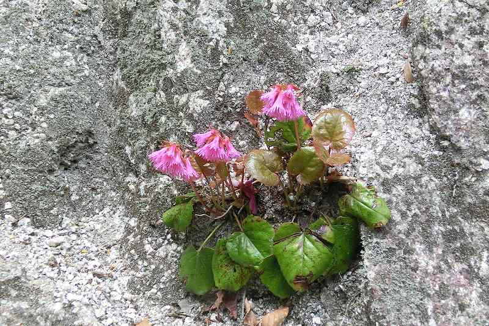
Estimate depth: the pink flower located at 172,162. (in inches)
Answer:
11.5 inches
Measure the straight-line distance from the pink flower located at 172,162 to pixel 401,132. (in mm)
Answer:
143 millimetres
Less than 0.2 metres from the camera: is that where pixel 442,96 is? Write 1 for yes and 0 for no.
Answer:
0
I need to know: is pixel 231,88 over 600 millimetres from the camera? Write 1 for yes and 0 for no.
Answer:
0
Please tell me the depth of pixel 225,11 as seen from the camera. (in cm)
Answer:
38.2 centimetres
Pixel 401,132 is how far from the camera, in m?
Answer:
0.317 metres
